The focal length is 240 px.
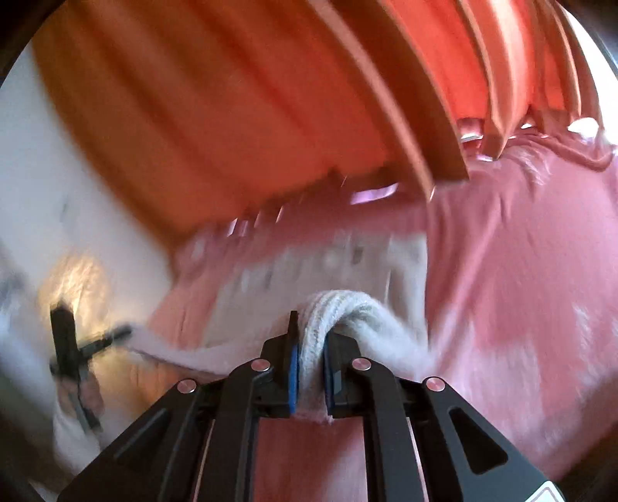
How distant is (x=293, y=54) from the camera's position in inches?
14.30

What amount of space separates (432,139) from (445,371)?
0.423 m

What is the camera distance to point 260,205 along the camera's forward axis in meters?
0.745

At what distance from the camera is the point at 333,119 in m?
0.454

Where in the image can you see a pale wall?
(58,173)

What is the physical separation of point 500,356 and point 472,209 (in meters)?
0.287

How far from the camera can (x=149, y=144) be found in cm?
56.8

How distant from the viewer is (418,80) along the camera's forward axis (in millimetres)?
306

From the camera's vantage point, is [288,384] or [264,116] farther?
[264,116]

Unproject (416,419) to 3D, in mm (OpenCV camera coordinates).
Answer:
(37, 55, 62)

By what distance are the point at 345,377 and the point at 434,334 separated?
256mm

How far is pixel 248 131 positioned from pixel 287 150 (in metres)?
0.116

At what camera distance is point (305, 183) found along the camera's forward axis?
2.171 ft

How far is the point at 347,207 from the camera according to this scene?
0.609 metres

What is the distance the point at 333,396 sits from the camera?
0.068 metres

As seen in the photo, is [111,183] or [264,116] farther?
[111,183]

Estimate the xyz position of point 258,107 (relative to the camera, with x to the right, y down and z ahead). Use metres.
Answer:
(-0.122, -0.374, 0.492)

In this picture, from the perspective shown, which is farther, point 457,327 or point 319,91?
point 319,91
